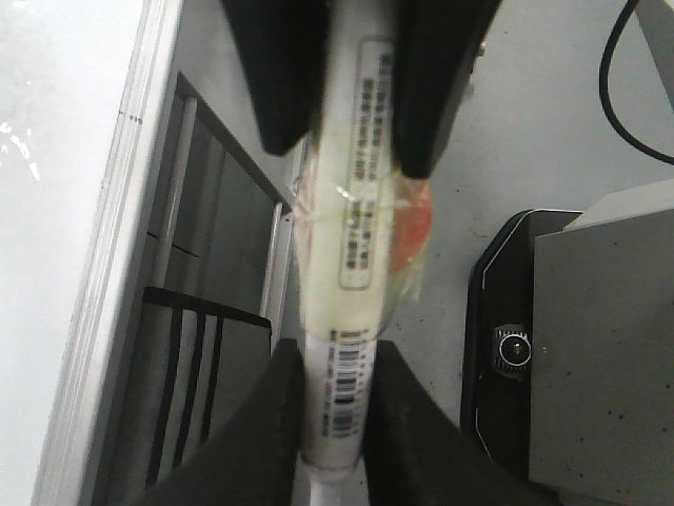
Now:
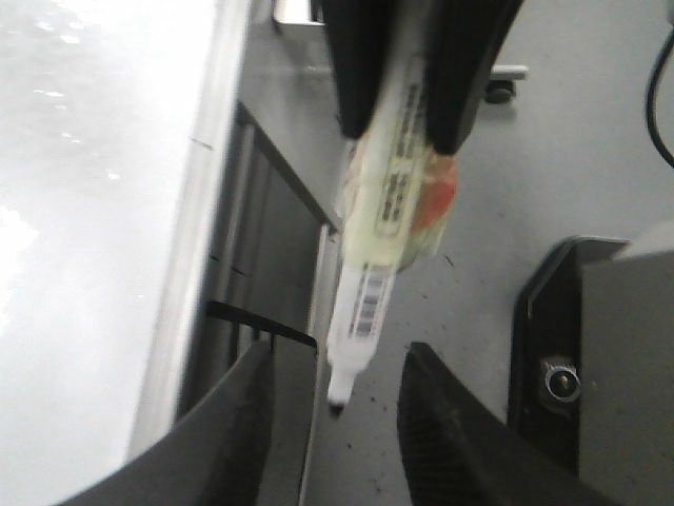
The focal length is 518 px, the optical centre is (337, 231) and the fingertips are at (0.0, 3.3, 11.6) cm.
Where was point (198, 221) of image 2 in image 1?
[125, 202]
